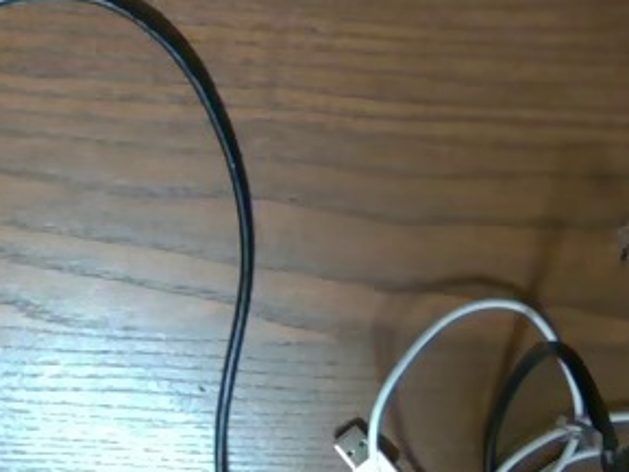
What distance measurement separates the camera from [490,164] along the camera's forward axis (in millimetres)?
255

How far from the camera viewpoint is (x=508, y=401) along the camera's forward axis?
0.278m

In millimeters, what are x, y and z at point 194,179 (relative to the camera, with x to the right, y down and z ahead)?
(-42, -20, 245)

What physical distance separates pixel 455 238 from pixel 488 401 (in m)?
0.067

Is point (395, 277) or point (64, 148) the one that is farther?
point (395, 277)

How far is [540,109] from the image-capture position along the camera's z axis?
252 mm

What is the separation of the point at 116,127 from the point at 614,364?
204 millimetres

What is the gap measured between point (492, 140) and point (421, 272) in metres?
0.052

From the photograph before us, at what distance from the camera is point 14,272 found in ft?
0.805

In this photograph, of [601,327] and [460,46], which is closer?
[460,46]

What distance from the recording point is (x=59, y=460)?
26.6 cm

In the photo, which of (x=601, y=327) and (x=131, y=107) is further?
(x=601, y=327)

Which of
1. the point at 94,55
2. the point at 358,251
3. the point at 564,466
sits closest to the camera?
the point at 94,55

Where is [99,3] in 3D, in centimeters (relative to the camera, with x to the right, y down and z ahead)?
(-7.0, -7.6, 22.6)

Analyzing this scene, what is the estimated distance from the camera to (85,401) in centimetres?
26.1

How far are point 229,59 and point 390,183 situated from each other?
7.0 centimetres

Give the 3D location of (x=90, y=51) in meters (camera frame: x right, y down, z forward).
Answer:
(-0.075, -0.062, 0.230)

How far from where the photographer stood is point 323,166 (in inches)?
9.79

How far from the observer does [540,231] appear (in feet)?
0.864

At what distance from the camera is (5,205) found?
23.9cm

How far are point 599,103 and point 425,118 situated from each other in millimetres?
59

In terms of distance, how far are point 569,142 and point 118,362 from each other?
179 millimetres

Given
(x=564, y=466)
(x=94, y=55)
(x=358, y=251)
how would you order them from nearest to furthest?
(x=94, y=55), (x=358, y=251), (x=564, y=466)
